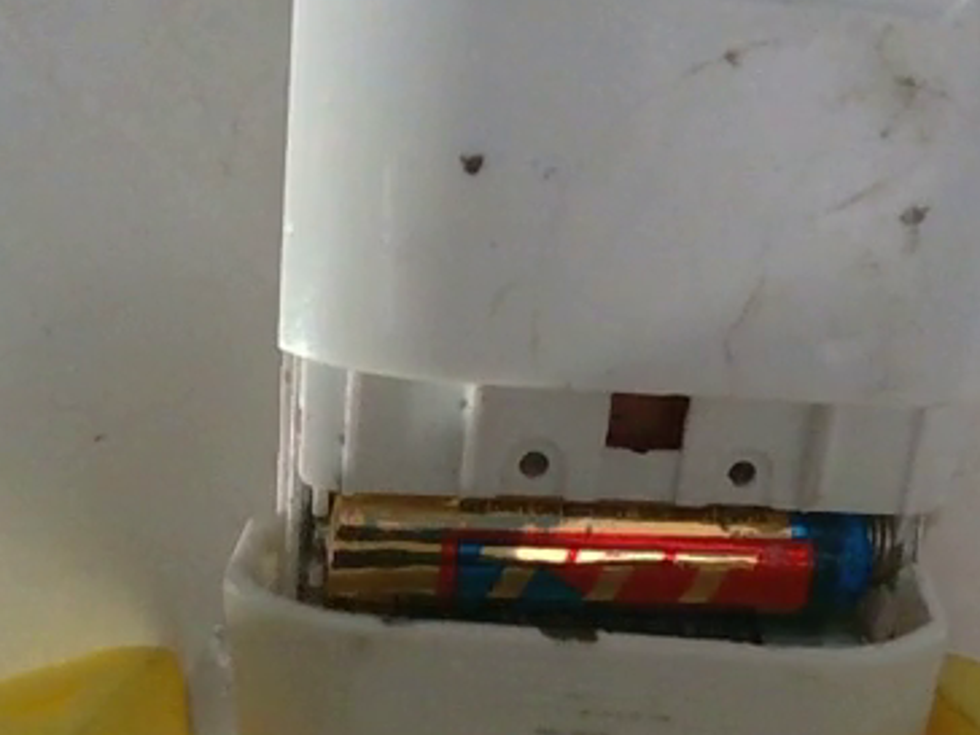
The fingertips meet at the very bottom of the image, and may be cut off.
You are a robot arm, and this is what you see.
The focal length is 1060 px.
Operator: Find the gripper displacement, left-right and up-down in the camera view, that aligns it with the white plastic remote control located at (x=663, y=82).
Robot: Just 0.8 cm right and 5.6 cm up.
